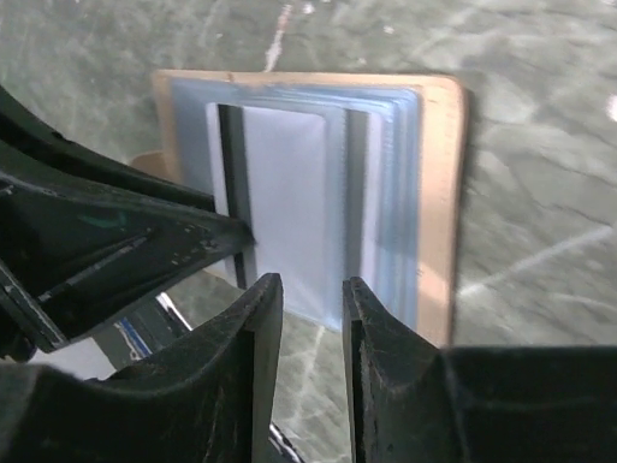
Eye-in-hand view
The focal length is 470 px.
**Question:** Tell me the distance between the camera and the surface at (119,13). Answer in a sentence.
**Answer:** I'd say 0.253 m.

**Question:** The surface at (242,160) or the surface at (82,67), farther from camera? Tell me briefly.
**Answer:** The surface at (82,67), by depth.

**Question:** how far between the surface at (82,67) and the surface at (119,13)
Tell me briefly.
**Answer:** ~0.057 m

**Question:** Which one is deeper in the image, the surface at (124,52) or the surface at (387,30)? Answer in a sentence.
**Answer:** The surface at (124,52) is more distant.

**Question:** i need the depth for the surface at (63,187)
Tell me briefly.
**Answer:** Close to 0.162 m.

